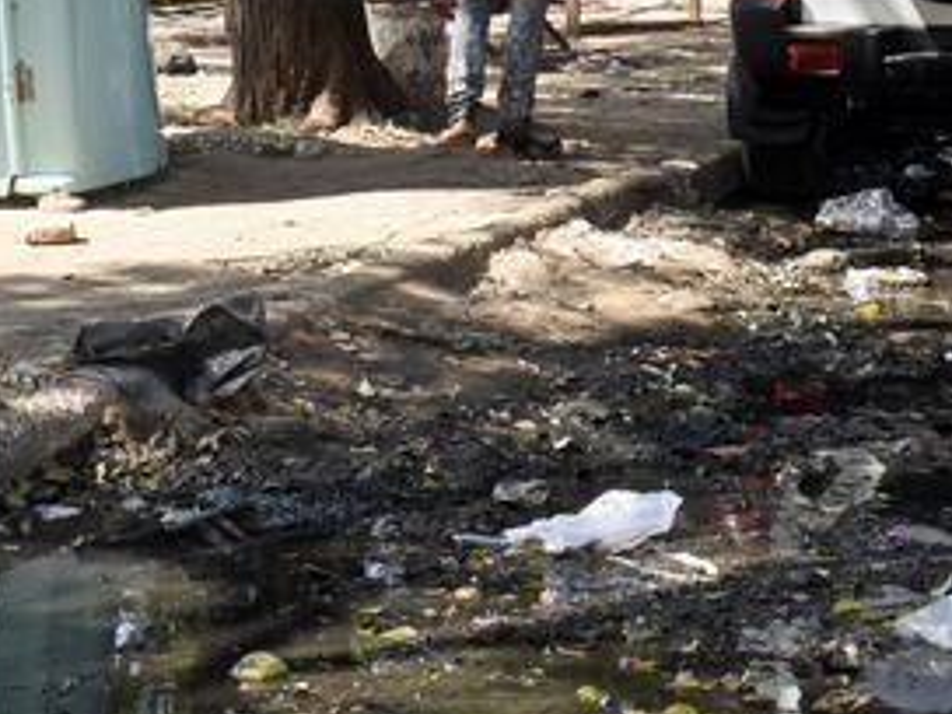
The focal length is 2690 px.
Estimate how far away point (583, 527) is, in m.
5.918
